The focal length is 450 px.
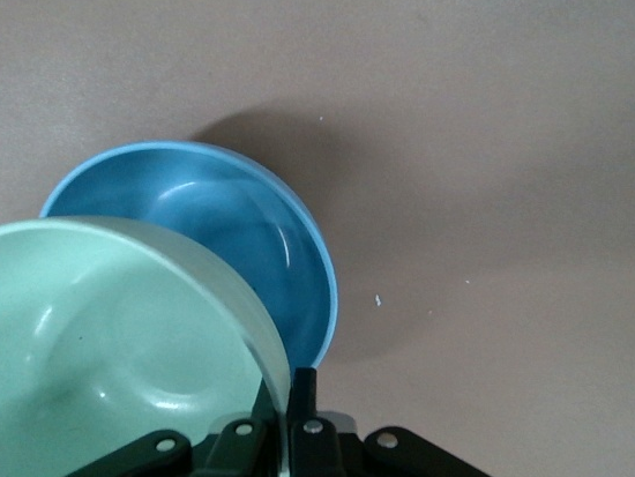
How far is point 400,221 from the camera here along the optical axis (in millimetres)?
228

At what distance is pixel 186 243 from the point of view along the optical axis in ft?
0.486

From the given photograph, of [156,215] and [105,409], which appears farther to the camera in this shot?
[156,215]

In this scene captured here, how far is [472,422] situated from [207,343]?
0.567 ft

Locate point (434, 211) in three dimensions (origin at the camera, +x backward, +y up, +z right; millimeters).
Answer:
(-225, 13, 59)

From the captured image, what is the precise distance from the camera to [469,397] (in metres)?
0.263

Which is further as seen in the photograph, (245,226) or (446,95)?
(245,226)

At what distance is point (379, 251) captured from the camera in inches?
9.21

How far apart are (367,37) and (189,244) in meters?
0.123

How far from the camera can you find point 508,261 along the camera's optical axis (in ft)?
0.759

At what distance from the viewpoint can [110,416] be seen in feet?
0.624

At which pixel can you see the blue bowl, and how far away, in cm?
[225, 240], 23.0 cm

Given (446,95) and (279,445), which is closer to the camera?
(279,445)

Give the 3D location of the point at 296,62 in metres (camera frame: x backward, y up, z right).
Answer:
(-0.203, 0.081, -0.010)

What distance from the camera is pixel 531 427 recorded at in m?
0.267

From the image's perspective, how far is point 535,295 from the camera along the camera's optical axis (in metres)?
0.236

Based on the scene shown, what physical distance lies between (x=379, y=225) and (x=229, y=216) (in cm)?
7.7

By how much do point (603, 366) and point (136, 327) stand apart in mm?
245

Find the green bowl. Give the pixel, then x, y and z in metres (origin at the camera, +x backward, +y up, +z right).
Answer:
[98,344], at (-0.190, -0.045, -0.093)
